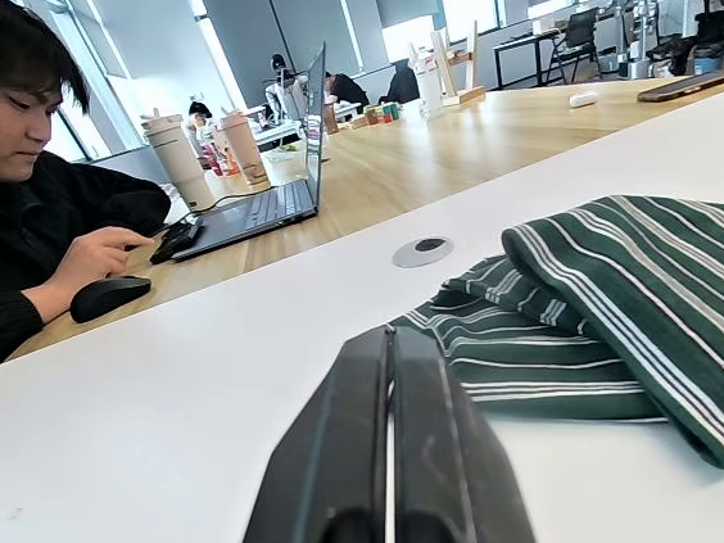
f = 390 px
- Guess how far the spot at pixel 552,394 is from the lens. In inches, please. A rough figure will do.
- ~7 in.
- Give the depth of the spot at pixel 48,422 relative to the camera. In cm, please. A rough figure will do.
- ~30 cm.
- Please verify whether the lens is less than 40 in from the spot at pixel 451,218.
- Yes.
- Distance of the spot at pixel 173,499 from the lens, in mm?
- ~202 mm.
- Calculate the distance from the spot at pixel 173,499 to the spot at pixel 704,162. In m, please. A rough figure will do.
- ~0.50 m.
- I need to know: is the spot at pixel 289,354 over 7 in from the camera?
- Yes.
